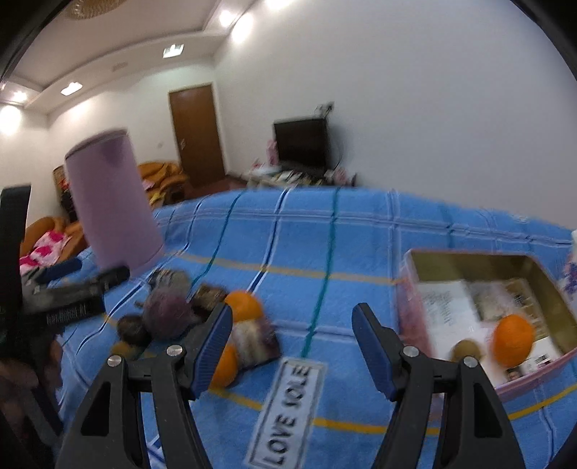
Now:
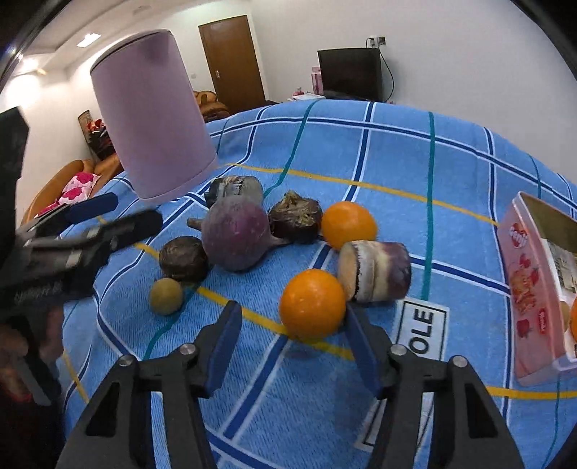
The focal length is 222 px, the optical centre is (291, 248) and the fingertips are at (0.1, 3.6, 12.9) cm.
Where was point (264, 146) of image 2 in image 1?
[198, 238]
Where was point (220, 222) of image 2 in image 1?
[152, 306]
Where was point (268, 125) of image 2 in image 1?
[201, 220]
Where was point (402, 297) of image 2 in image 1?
[283, 359]
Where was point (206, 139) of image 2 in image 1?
[154, 231]
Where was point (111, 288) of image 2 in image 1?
[83, 347]
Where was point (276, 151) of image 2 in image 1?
[206, 243]
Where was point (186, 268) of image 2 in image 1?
[135, 335]
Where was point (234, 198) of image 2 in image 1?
[162, 289]
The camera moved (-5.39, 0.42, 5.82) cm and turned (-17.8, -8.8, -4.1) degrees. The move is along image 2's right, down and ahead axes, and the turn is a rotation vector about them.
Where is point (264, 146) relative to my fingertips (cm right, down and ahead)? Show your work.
Match in image 1: (198, 238)
Lens distortion: too large to triangulate
Depth by eye: about 26.8 cm
Right of the camera: about -3.5 cm
Down from the camera: about -13.5 cm
From the fingertips = (right, down, depth) - fingertips = (-3.5, -13.5, 26.8) - (0.1, 3.6, 12.9) = (-3.6, -17.1, 13.9) cm
Is that point where the fingertips would close? no
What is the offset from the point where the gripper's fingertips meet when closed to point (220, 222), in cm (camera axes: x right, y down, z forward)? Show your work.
Match in image 1: (152, 306)
Lens distortion: too large to triangulate
Depth by eye: about 13.1 cm
Right of the camera: about -4.4 cm
Down from the camera: about -1.6 cm
From the fingertips = (right, down, depth) - fingertips = (-4.4, -1.6, 13.1) - (0.1, 3.6, 12.9) = (-4.5, -5.2, 0.2) cm
Is that point where the fingertips would close? no
